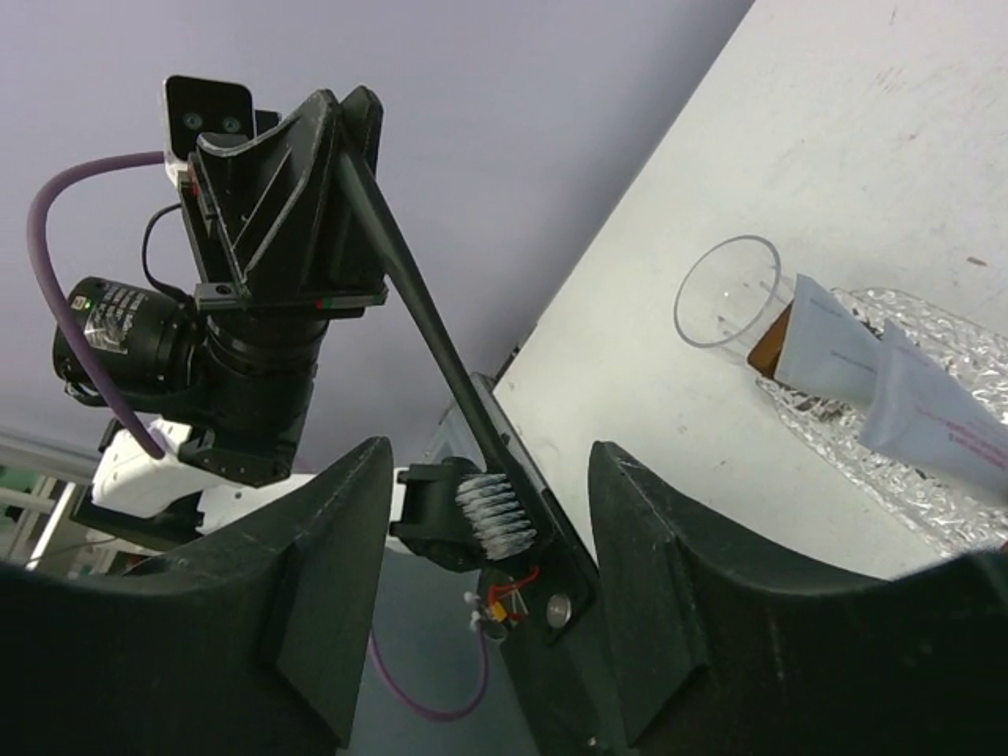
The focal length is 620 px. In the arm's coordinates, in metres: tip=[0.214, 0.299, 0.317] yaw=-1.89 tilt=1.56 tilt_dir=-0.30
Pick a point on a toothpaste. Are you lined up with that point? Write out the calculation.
Toothpaste: at (830, 353)
Going straight down, the gripper lands at: (997, 668)
Gap right in the picture ~ 0.034 m, ignoring height (the point only appears left of the landing spot because of the viewpoint)
Gap up in the picture ~ 0.099 m
Picture right, in the arm's axes = (cos(yaw), sin(yaw)) = (cos(-1.89), sin(-1.89)) = (-0.314, -0.949)
Picture up, in the arm's axes = (-sin(yaw), cos(yaw)) = (0.949, -0.314)
Move = gap right * picture right + gap up * picture up = 0.034 * (-0.314, -0.949) + 0.099 * (0.949, -0.314) = (0.083, -0.063) m
Target = tip + move = (0.214, 0.299) + (0.083, -0.063) = (0.297, 0.236) m
Distance to move = sqrt(0.083**2 + (-0.063)**2) = 0.104 m
Lined up (within 0.02 m)? 0.104 >= 0.02, so no
